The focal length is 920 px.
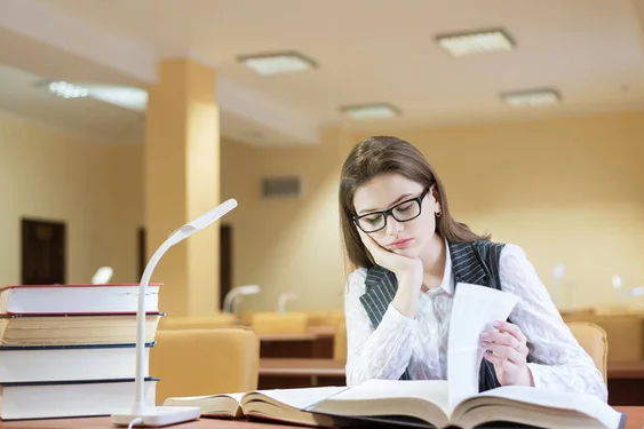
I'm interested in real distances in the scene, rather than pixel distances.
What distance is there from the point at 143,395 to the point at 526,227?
11.0m

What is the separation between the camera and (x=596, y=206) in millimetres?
11850

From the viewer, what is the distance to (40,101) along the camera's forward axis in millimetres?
10521

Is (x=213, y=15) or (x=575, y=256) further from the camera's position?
(x=575, y=256)

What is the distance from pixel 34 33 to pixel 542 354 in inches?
233

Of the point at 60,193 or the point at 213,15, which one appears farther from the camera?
the point at 60,193

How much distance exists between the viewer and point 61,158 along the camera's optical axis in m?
12.2

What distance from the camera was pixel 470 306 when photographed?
1.47 meters

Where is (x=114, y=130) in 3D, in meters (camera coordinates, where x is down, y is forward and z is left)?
(-1.14, 12.50, 2.82)

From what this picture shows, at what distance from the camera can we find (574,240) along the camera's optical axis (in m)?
11.9

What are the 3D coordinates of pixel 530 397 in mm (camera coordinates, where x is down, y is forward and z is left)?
(261, 1313, -297)

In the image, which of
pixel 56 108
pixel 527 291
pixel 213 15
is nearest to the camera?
pixel 527 291

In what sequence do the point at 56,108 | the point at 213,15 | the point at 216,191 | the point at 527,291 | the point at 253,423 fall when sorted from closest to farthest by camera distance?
the point at 253,423
the point at 527,291
the point at 213,15
the point at 216,191
the point at 56,108

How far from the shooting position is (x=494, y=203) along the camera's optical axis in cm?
1229

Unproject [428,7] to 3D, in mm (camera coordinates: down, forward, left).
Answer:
(-1653, 7368, -849)

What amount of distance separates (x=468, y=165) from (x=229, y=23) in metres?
5.52

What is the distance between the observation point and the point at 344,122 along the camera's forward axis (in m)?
12.2

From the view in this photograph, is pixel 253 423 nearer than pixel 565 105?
Yes

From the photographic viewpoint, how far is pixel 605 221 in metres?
11.8

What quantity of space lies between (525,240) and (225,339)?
404 inches

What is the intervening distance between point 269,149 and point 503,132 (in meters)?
3.19

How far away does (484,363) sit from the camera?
1817 mm

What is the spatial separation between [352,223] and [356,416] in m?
0.78
